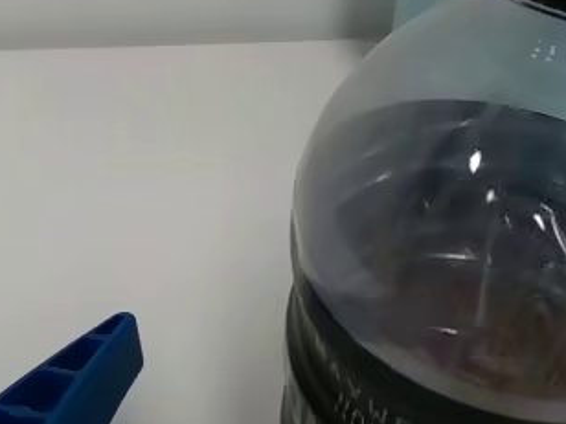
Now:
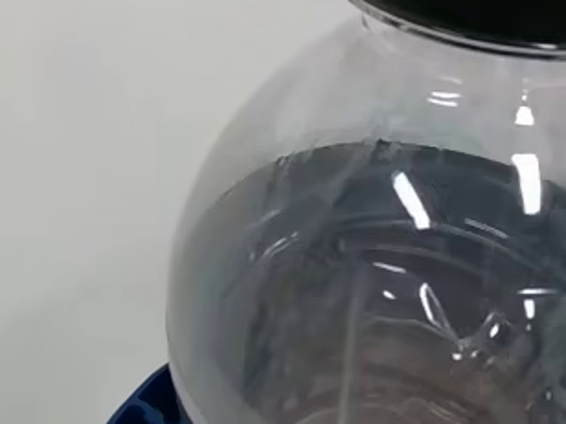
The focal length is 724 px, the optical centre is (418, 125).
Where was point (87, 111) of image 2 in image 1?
out of view
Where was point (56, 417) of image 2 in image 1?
out of view
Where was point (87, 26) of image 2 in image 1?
out of view
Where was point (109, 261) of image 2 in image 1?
out of view
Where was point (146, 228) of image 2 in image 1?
out of view
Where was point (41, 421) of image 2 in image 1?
out of view
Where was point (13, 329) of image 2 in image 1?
out of view
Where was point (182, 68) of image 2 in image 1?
out of view
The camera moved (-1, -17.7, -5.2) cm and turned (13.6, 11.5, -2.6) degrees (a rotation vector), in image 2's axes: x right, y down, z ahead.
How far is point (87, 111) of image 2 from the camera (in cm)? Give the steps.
Match in image 1: out of view, so can't triangulate
Depth by eye ≈ 31.4 cm
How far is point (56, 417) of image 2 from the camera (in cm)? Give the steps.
Match in image 1: out of view, so can't triangulate
Depth by eye ≈ 37.0 cm
